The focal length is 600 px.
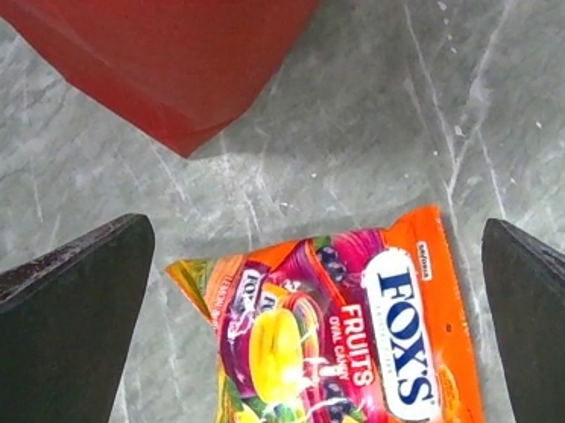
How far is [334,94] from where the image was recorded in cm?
38.3

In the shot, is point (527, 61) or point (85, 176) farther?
point (85, 176)

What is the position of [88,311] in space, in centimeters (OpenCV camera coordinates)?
(-3.6, 1.9, 11.8)

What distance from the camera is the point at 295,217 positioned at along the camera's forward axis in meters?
0.39

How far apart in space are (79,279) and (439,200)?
285 mm

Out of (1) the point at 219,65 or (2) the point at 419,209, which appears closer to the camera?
(1) the point at 219,65

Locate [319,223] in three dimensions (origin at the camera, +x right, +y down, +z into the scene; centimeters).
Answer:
(2.4, 0.7, 38.3)

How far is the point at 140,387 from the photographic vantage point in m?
0.41

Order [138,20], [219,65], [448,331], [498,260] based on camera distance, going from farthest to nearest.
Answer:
[448,331]
[219,65]
[138,20]
[498,260]

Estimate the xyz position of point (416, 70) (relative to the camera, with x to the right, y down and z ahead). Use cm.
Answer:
(8.6, -9.0, 37.0)

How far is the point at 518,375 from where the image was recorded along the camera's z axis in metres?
0.12

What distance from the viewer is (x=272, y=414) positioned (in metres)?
0.34

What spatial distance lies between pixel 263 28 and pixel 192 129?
137mm

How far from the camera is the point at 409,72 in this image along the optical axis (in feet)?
1.22

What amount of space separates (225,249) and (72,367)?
0.934ft

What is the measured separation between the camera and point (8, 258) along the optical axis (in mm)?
438

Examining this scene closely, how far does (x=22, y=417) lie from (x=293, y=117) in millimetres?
310

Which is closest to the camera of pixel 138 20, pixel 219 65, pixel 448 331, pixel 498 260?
pixel 498 260

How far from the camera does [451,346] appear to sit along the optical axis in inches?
13.50

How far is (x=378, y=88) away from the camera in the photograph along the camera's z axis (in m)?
0.38

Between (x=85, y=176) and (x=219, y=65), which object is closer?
(x=219, y=65)

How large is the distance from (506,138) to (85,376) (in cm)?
30.3

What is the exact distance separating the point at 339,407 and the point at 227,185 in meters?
0.16
